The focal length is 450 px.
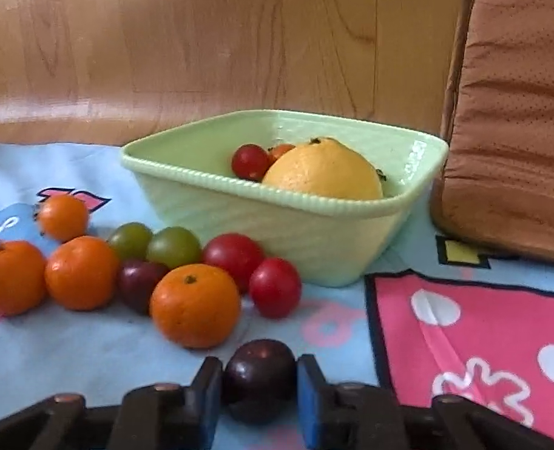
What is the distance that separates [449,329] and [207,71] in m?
0.37

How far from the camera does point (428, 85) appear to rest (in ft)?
1.32

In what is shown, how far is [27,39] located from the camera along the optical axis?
50.4 centimetres

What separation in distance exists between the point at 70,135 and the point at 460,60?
440 mm

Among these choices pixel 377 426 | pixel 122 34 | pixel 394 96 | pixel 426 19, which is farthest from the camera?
pixel 122 34

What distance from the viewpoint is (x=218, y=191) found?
21.9 centimetres

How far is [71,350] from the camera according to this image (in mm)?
183

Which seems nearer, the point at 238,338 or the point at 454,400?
the point at 454,400

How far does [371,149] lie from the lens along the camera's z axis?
344mm

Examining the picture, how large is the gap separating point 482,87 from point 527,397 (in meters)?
0.30

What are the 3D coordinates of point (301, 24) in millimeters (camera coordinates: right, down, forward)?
(25, -195, 409)

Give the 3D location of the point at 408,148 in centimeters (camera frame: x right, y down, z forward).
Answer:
(9.9, -5.8, 32.8)

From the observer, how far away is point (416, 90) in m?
0.41

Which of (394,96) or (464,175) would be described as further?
(394,96)

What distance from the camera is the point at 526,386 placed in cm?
16.3

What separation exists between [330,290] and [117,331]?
10.7 centimetres

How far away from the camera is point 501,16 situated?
1.101 feet

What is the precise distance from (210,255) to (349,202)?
0.07 meters

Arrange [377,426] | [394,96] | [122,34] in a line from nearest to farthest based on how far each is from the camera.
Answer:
[377,426]
[394,96]
[122,34]

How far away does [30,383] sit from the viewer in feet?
0.54

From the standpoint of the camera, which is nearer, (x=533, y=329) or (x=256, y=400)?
(x=256, y=400)

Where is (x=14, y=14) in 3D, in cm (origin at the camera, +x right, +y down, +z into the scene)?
(-34.8, -29.4, 49.0)

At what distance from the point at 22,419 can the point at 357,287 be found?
0.605 ft
